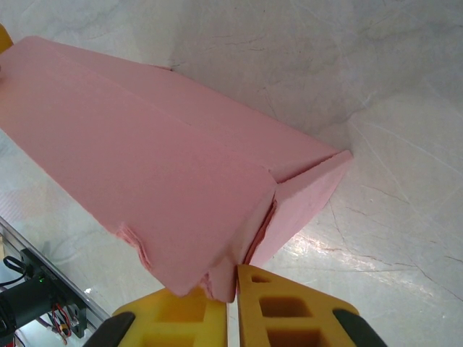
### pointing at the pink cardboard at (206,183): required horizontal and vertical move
I'd say 0.3 in to the left and 1.3 in up.

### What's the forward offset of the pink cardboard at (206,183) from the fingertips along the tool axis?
0.2 in or so.

